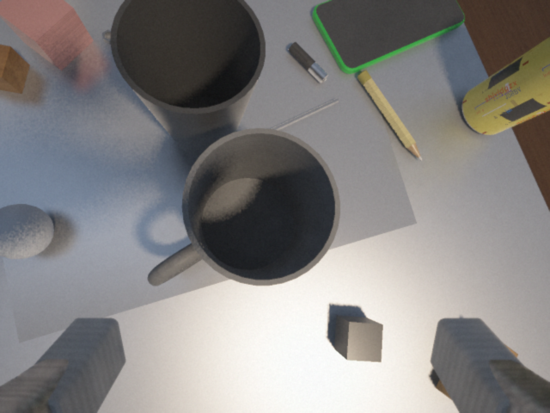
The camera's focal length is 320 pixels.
Prompt: Does the camera see the block at (358, 338) from a shorter distance than the pencil at (388, 113)?
Response: yep

Prompt: Does the camera see the ball at (24, 231) from a shorter distance than the battery at (308, 62)?
Response: yep

Prompt: Does the camera see the cup at (190, 64) from a shorter distance than the nut at (106, 35)?
Response: yep

